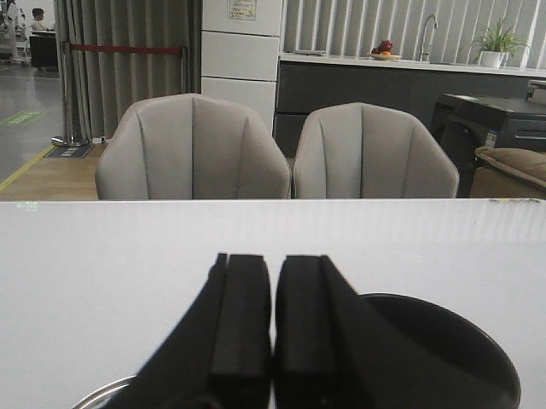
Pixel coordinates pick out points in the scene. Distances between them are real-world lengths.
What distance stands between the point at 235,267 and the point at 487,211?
3.221 feet

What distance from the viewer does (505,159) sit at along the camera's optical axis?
1796mm

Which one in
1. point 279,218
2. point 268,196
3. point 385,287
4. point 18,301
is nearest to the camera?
point 18,301

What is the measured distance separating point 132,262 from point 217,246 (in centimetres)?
13.7

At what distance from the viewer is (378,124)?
127.2 cm

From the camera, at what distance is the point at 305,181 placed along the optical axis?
44.66 inches

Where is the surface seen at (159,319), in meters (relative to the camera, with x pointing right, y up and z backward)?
(-0.141, -0.163, -0.523)

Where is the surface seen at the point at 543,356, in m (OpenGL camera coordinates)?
(0.328, -0.205, -0.513)

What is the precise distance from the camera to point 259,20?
9.858 ft

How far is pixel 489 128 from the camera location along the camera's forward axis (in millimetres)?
1994

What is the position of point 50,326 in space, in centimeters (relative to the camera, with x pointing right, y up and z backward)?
(-26.0, -16.3, -49.7)

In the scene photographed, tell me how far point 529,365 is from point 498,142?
1665 millimetres

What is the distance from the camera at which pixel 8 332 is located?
482 millimetres

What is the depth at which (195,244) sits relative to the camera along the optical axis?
0.71 metres

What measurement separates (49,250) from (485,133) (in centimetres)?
194.1

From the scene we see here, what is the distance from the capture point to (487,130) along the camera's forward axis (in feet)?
6.57

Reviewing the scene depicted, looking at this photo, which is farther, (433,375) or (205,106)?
(205,106)

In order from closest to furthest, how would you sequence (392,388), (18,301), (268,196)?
1. (392,388)
2. (18,301)
3. (268,196)

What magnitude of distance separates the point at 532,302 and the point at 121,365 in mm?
569

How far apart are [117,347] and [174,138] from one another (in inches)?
28.53

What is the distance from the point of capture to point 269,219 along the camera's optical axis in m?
0.82

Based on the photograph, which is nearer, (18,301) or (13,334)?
(13,334)

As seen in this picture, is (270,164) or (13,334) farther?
(270,164)
